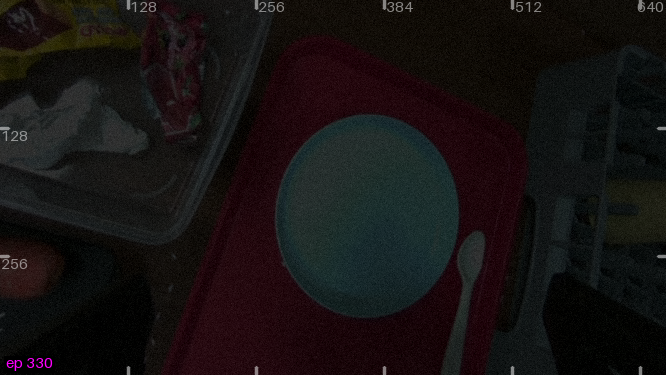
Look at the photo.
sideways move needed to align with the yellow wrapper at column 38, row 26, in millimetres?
210 millimetres left to line up with the yellow wrapper at column 38, row 26.
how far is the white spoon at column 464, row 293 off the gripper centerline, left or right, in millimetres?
117 millimetres right.
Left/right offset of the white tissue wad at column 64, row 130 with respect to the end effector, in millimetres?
Just about 211 millimetres left.
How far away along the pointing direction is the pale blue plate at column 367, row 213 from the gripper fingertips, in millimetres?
Around 256 millimetres to go.
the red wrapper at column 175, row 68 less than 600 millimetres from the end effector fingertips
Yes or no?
Yes
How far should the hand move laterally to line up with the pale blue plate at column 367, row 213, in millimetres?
16 millimetres right, approximately.
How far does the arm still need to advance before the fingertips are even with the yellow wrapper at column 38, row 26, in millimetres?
Approximately 207 millimetres.
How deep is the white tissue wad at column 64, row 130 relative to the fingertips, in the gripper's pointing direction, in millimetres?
About 201 millimetres.
